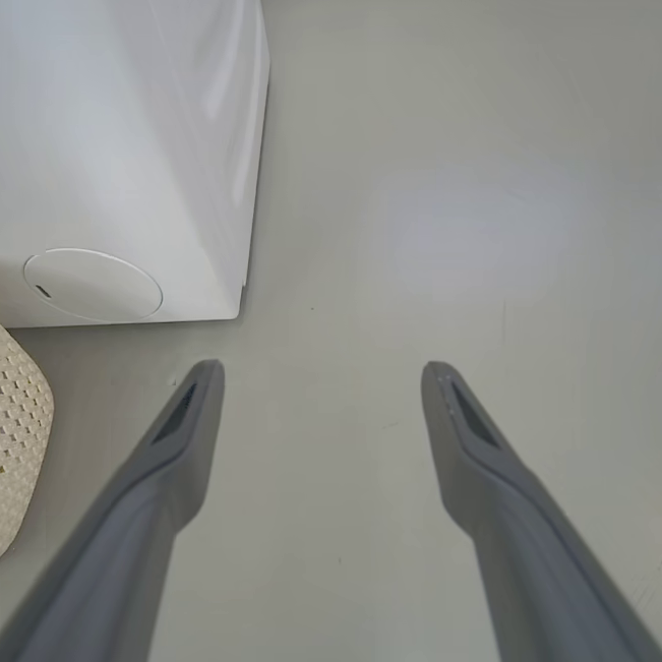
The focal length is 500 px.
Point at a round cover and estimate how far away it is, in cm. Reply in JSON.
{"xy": [94, 285], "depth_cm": 39.0}
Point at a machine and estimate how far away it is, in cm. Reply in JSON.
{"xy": [11, 114], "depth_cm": 25.7}
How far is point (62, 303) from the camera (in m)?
0.417
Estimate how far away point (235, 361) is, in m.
0.433
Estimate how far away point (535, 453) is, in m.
0.362
